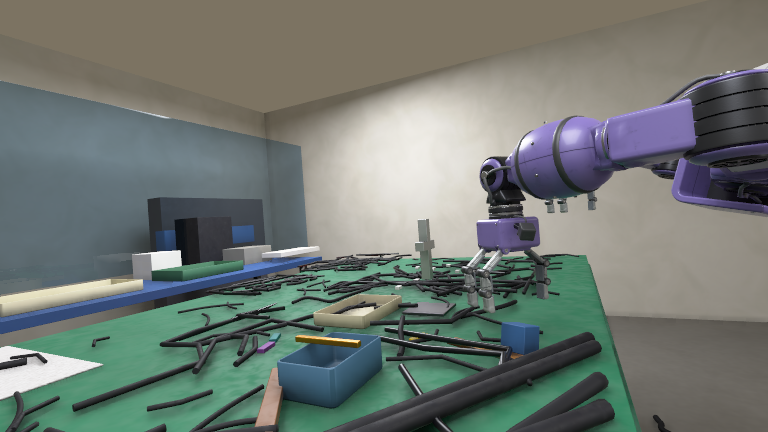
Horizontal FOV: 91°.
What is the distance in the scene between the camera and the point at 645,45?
3.25 metres

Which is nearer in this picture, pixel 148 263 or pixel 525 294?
pixel 525 294

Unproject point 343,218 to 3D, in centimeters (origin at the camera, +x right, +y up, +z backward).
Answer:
(-50.1, -3.1, -466.3)

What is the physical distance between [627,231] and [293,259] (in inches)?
117.31

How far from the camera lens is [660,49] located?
3.20 m

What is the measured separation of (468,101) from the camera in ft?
12.92

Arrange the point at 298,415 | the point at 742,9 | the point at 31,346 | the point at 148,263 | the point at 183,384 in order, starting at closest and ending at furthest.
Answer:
the point at 298,415, the point at 183,384, the point at 31,346, the point at 148,263, the point at 742,9

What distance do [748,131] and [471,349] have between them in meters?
0.48

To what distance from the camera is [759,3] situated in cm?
291.8

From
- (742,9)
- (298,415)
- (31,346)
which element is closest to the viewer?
(298,415)

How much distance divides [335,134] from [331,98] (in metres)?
0.46

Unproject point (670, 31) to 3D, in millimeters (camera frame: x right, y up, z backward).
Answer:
(2409, 1551, -3169)

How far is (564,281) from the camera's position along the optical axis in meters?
1.36

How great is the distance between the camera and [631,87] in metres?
3.30

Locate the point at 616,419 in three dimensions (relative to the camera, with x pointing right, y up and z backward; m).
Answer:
(0.291, -0.255, -0.472)

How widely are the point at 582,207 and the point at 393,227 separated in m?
1.95

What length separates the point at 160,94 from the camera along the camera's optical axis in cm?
388.0

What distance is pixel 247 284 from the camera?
173.5 centimetres

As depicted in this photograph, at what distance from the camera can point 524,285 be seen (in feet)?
4.20

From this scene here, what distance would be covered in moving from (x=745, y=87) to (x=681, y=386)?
2310mm

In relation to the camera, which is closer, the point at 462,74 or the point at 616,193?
the point at 616,193

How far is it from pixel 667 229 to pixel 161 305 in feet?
14.43

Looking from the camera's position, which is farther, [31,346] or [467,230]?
[467,230]
